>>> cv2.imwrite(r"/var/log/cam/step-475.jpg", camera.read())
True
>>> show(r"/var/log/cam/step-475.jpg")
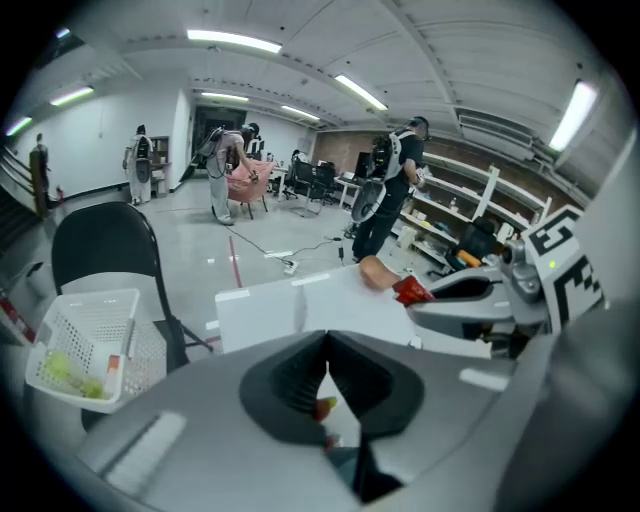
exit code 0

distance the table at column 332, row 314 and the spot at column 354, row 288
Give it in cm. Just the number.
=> 21.2
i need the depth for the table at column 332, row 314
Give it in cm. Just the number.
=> 56.3
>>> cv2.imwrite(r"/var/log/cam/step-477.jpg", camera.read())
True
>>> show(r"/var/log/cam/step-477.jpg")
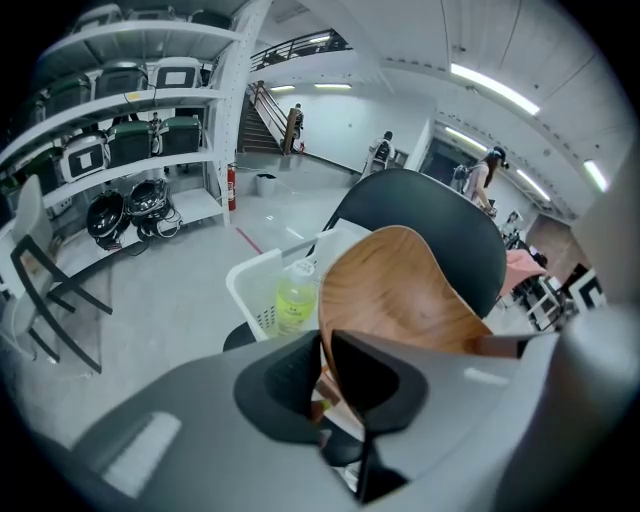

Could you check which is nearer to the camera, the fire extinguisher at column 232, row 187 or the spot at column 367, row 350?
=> spot at column 367, row 350
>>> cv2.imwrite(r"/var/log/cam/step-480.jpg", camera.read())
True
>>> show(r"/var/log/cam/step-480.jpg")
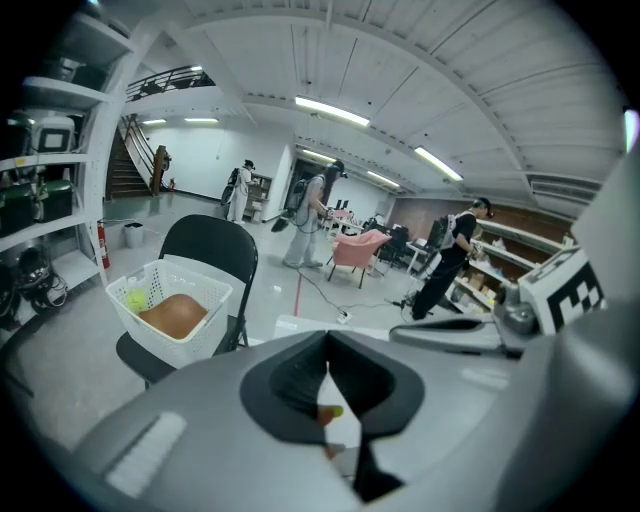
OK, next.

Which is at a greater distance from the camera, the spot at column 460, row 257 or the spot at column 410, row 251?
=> spot at column 410, row 251
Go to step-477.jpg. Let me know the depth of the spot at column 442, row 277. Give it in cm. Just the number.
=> 20.4
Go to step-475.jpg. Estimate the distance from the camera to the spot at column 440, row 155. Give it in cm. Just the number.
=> 244.9
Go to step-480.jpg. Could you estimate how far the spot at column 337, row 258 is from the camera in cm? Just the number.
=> 208.6
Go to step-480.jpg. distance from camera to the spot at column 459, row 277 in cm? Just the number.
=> 280.6
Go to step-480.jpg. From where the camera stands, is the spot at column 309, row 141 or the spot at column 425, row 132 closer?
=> spot at column 425, row 132
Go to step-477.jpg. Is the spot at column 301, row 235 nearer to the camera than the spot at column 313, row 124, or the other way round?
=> spot at column 301, row 235
